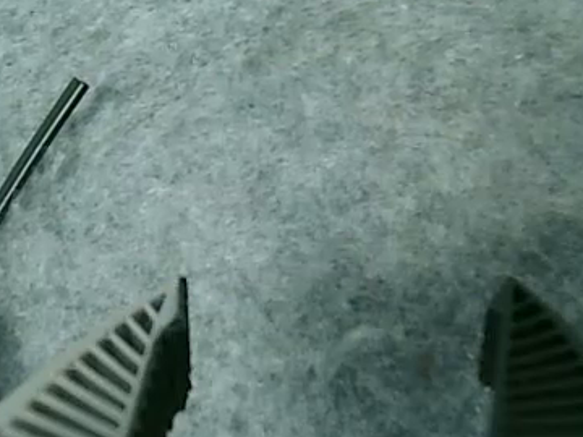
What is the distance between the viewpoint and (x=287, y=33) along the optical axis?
20.1 centimetres

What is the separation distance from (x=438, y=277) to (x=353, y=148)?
39 mm

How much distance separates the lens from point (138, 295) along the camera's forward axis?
0.183 m

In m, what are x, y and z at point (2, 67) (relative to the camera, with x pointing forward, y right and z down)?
(0.219, -0.089, -0.046)

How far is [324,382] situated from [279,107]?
7.2 centimetres

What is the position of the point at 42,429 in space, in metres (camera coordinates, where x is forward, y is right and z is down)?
(0.092, -0.031, 0.026)

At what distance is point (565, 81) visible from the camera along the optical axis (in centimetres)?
17.8

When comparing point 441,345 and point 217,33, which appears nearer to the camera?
point 441,345

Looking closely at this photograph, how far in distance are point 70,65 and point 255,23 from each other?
57 mm

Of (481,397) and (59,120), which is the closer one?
(481,397)

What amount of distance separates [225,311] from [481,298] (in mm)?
60

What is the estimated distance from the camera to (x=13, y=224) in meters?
0.199

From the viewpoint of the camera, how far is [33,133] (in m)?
0.208

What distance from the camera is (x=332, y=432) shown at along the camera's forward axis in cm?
16.3

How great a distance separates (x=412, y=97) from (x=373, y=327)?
59 mm

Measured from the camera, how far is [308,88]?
19.3 cm

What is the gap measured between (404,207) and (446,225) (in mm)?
11

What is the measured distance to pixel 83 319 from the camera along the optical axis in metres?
0.185

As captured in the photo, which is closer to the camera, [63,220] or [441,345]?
[441,345]

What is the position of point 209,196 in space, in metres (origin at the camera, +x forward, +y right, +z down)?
(0.189, -0.021, -0.006)

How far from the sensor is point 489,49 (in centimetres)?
18.6
